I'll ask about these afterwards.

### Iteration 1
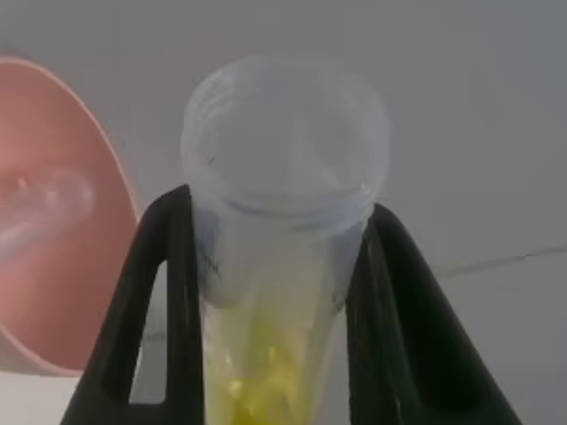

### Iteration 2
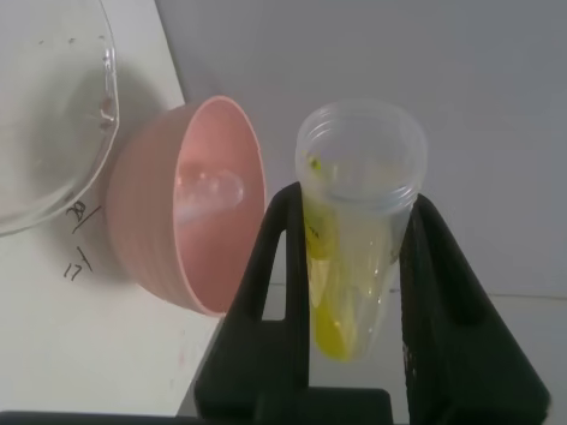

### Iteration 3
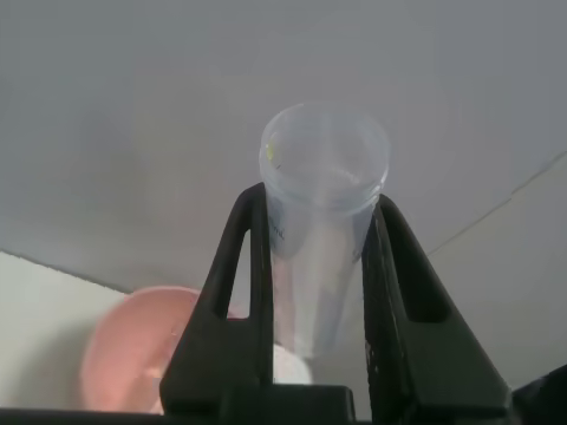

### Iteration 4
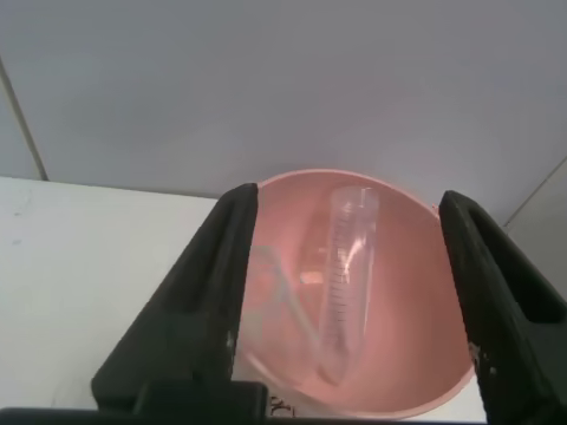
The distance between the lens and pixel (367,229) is 24.4 cm.
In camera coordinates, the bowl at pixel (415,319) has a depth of 22.5 cm.
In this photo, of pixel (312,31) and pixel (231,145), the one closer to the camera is pixel (312,31).
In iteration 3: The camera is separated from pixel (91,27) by 22.1 cm.
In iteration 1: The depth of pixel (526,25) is 34.0 cm.
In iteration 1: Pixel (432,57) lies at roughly 34.9 cm from the camera.
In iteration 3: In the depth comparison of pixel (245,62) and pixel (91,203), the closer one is pixel (245,62).
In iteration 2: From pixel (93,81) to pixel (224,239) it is 14.3 cm.
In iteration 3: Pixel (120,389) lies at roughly 27.5 cm from the camera.
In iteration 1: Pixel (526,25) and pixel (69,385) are 32.4 cm apart.
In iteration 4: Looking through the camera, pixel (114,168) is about 28.4 cm away.
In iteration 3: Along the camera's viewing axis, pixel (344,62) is 25.4 cm out.
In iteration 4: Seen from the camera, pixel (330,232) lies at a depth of 24.9 cm.
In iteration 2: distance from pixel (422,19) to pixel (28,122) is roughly 25.6 cm
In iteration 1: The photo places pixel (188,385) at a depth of 8.2 cm.
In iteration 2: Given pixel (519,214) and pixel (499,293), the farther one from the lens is pixel (499,293).
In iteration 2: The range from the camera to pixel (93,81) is 24.9 cm.
